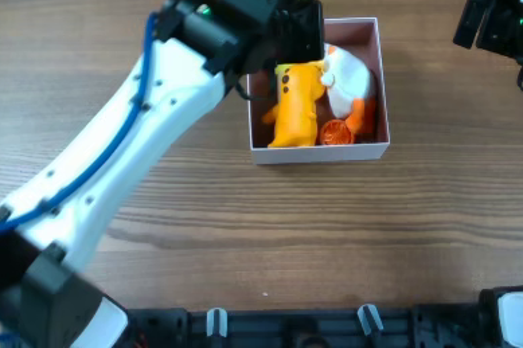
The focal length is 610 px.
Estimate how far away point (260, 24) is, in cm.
49.2
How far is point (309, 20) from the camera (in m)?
0.64
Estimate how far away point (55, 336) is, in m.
0.43
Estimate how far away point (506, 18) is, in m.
0.64
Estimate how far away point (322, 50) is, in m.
0.64
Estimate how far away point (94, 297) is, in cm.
46.5
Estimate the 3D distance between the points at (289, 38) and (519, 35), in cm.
22.6
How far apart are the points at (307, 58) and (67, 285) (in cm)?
34.3
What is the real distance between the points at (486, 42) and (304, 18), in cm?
19.1
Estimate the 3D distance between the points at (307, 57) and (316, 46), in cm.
1.5
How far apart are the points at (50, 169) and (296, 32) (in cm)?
29.7
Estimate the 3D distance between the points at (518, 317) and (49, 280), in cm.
48.4
